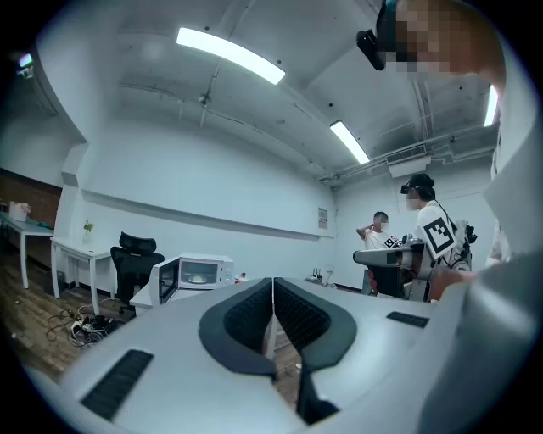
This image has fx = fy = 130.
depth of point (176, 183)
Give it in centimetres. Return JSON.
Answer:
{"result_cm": 158.3}
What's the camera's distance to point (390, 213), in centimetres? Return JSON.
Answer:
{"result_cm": 245.1}
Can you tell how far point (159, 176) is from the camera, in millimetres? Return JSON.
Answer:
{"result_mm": 1440}
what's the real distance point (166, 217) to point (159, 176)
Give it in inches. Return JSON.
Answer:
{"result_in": 23.7}
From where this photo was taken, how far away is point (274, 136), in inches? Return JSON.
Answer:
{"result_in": 84.6}
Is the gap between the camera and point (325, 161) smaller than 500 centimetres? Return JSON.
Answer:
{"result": true}
